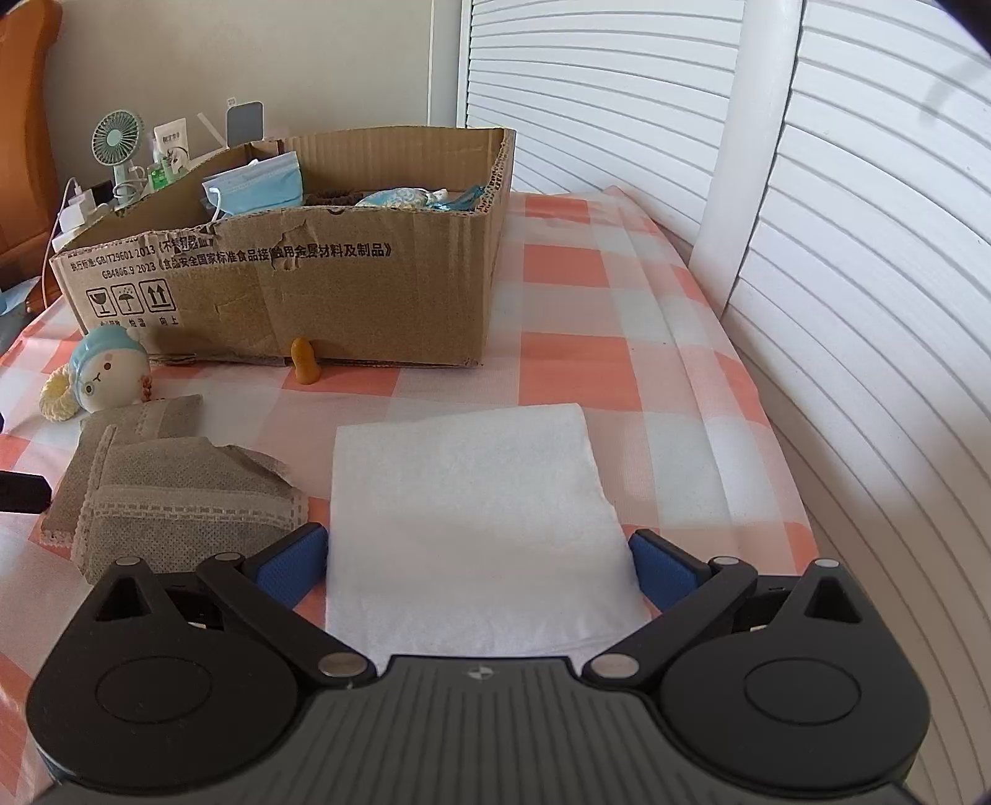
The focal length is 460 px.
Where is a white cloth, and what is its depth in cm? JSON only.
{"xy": [476, 535], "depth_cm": 14.8}
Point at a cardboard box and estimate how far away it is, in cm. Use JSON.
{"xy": [383, 286], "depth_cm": 17.8}
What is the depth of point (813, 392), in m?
0.250
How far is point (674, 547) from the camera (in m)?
0.122
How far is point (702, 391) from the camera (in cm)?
20.7
